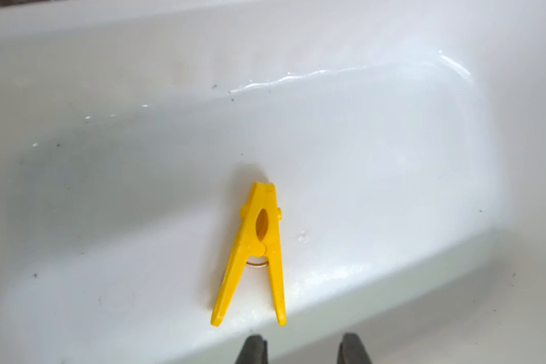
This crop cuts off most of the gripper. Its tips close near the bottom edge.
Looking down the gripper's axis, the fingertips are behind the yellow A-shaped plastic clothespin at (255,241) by 1.9 in.
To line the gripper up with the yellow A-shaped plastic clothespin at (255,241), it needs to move 0.7 in left.
